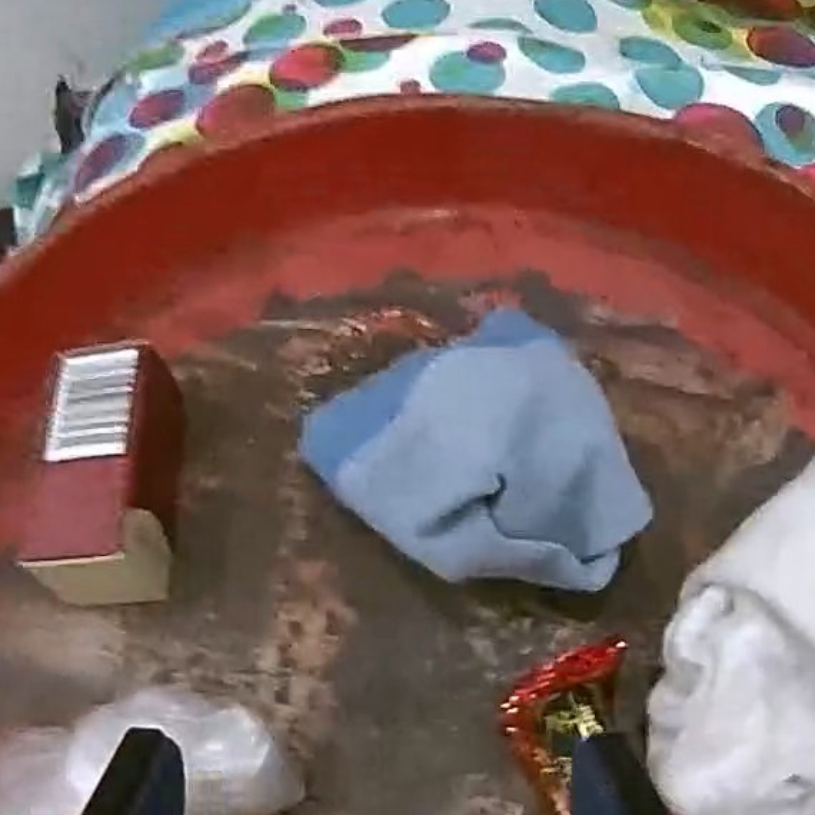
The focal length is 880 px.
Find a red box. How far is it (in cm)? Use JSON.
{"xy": [112, 469], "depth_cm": 20.4}
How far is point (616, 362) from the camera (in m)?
0.23
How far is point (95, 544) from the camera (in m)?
0.20
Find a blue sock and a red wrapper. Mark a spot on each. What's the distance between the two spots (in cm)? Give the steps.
Blue sock: pixel (483, 476), depth ≈ 16.6 cm
Red wrapper: pixel (562, 705), depth ≈ 17.3 cm
Difference across the image ≈ 4.9 cm
Depth difference = 17.3 - 16.6 = 0.7 cm
Straight-line distance = sqrt(difference across the image^2 + depth difference^2) = sqrt(4.9^2 + 0.7^2) = 4.9 cm
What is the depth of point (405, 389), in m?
0.20
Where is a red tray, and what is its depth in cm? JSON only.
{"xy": [677, 198], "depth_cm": 22.6}
